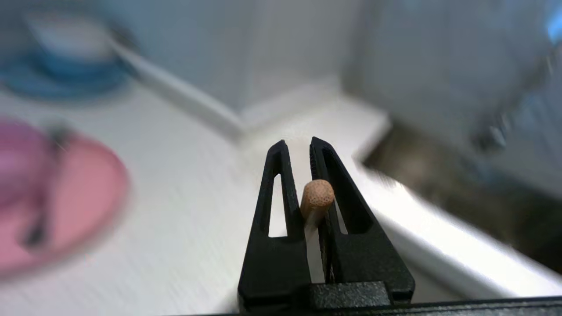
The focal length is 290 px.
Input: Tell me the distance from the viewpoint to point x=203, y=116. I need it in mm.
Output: 526 millimeters
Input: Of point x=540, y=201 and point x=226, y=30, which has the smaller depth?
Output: Point x=226, y=30
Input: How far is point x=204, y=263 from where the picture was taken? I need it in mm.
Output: 318 millimeters
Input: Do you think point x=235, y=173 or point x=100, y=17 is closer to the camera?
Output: Point x=235, y=173
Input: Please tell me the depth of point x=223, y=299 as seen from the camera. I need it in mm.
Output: 290 millimeters
